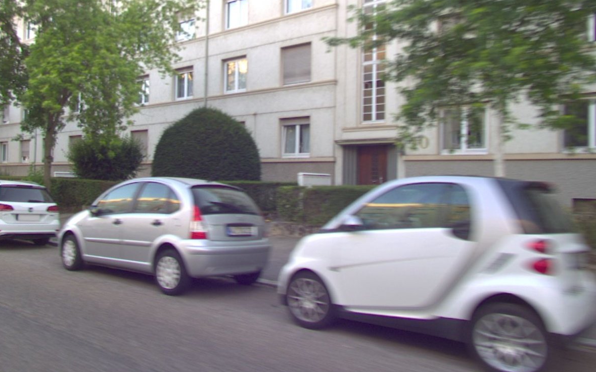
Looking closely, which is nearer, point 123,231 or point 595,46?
point 123,231

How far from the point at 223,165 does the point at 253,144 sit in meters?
1.88

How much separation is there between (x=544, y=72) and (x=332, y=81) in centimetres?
1221

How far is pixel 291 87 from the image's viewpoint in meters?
21.2

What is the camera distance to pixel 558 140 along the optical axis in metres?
15.8

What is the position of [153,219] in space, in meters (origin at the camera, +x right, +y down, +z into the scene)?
(-1.92, 0.43, 6.53)

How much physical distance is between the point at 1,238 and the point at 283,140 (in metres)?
13.8

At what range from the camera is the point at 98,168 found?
69.5ft

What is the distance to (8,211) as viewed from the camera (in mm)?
9657

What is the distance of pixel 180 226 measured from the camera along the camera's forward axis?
626 cm

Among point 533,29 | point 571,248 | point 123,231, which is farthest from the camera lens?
point 533,29

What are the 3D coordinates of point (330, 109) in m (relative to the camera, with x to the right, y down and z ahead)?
(1.24, -2.98, 20.22)

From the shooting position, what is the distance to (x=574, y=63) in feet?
28.8

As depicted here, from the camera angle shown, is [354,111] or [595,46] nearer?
[595,46]

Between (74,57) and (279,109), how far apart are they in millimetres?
9480

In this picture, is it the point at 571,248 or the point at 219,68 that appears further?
the point at 219,68

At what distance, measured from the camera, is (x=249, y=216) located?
6.85 meters

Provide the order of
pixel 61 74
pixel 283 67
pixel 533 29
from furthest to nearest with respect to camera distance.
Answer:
pixel 283 67 > pixel 61 74 > pixel 533 29

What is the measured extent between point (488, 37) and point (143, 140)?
21664 millimetres

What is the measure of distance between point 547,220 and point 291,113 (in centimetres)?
1762

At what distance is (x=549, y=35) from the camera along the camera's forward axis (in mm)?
9584

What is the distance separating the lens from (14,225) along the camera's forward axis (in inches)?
382

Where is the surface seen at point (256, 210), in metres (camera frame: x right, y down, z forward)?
(-0.60, 0.33, 7.09)
